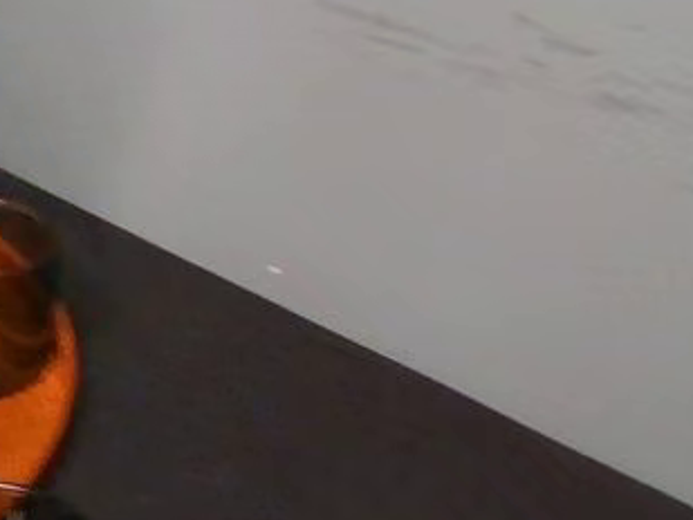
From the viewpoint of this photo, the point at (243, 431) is 0.381 meters away.
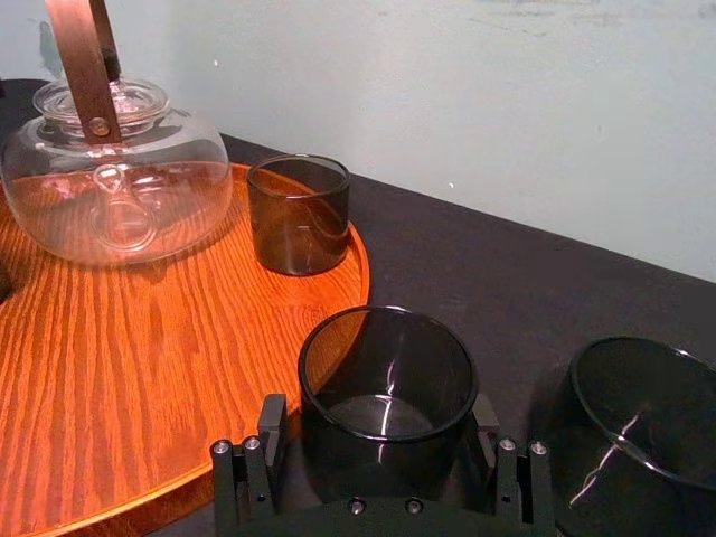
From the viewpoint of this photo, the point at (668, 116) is 0.295 meters away.
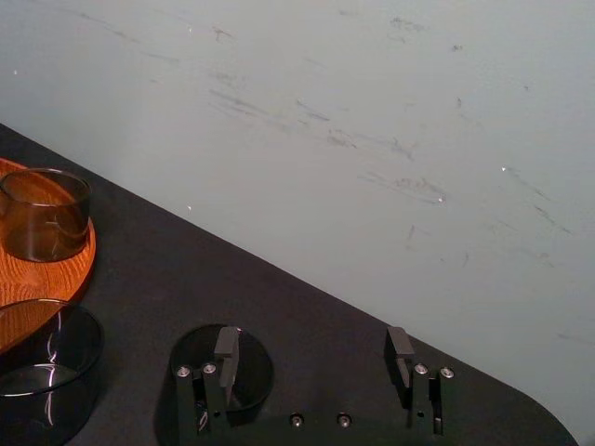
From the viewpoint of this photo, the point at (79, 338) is 0.226 meters away.
